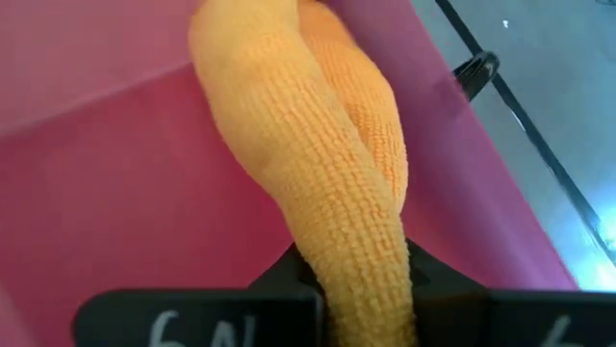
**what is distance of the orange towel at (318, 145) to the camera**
3.1 inches

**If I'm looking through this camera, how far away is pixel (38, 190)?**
5.4 inches

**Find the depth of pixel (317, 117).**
3.2 inches

